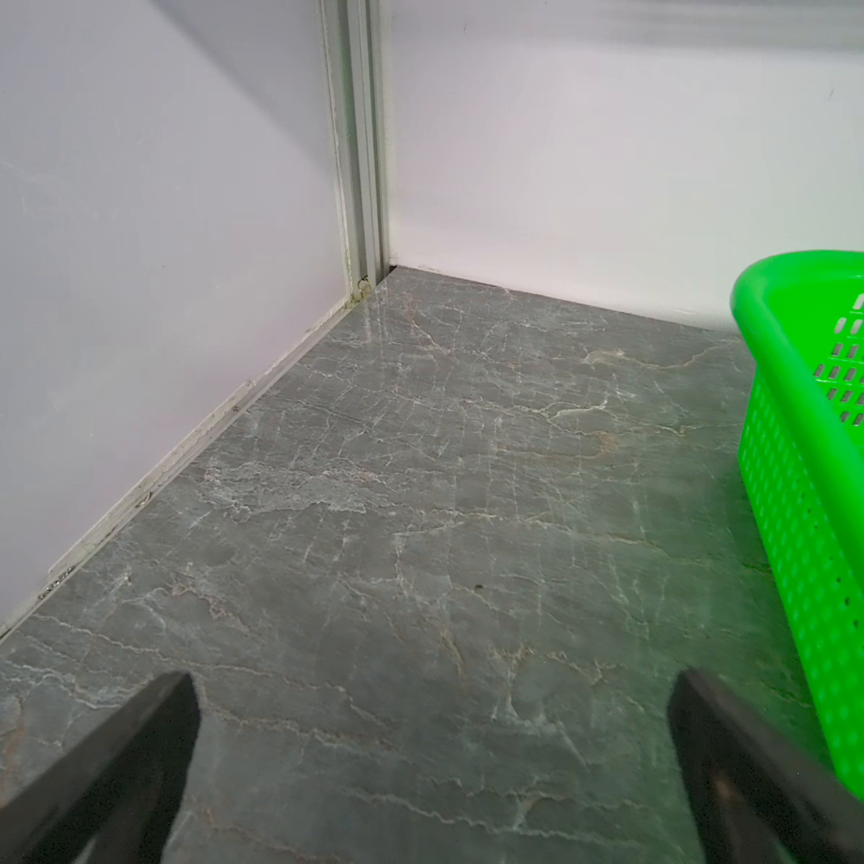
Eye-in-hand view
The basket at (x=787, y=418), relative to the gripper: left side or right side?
Right.
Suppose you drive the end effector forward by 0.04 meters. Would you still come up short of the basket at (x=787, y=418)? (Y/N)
Y.
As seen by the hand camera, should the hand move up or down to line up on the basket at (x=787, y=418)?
Up.
